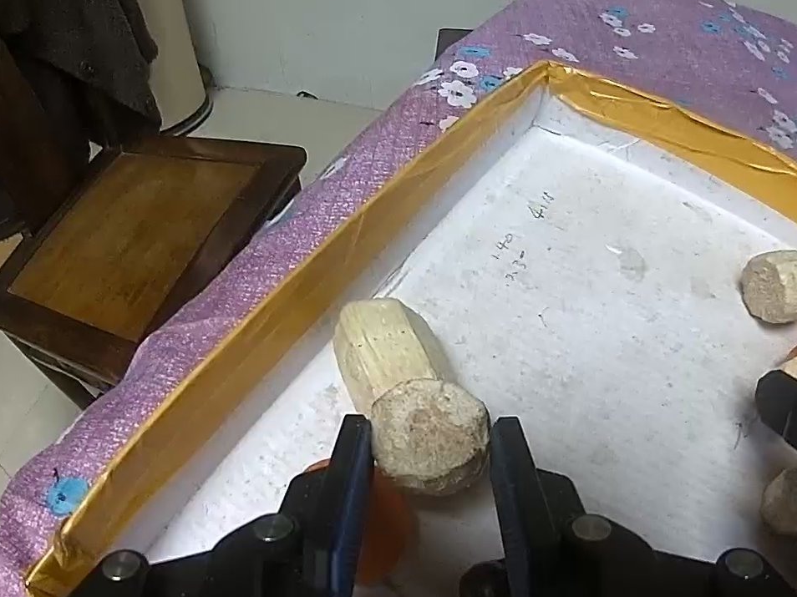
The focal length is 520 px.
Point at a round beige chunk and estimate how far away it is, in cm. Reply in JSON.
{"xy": [428, 427], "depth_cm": 11.5}
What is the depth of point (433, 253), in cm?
20.5
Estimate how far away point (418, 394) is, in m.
0.12
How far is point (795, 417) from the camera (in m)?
0.12
